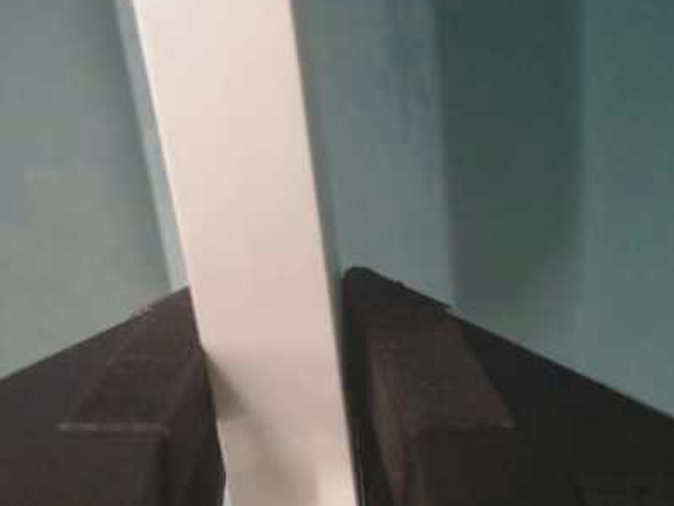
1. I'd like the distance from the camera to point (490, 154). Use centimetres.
26.5 cm
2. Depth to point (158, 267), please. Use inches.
11.2 in
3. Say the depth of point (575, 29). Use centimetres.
25.2 cm
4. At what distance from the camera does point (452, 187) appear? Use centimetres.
26.8 cm
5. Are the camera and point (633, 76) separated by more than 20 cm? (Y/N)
Y
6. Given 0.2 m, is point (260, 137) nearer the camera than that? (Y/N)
Y
